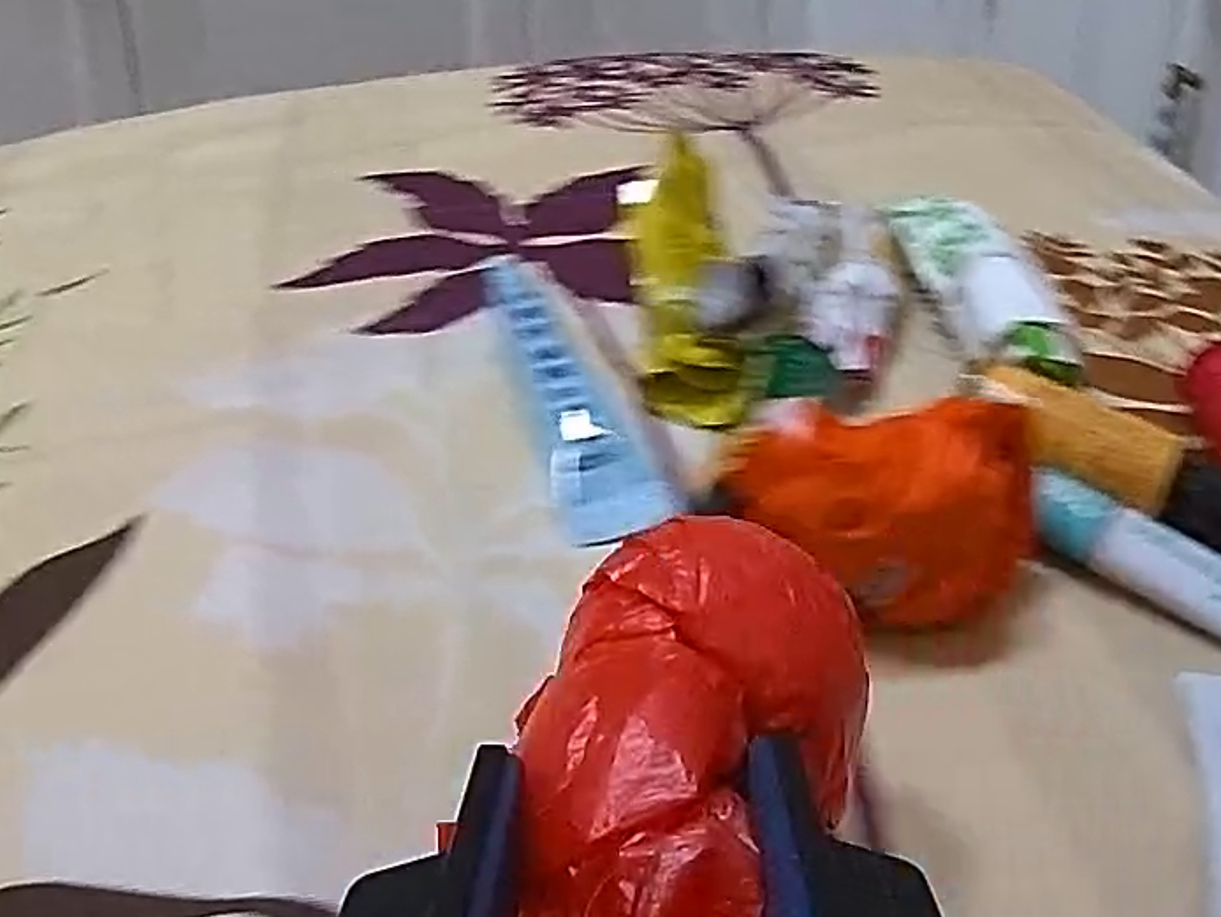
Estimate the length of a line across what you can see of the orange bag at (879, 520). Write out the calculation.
Real size: about 3.8 cm
Endpoints: (871, 420), (889, 625)
Size in pixels = sqrt((889 - 871)^2 + (625 - 420)^2) = 206 px
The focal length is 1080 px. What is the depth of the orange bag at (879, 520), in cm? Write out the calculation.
Depth = focal length * real size / size in pixels = 1080 * 3.8 / 206 = 19.9 cm
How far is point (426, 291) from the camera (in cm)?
29.9
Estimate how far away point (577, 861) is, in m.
0.11
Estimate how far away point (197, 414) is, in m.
0.25
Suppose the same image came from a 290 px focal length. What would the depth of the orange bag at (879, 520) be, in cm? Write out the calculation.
Depth = focal length * real size / size in pixels = 290 * 3.8 / 206 = 5.3 cm
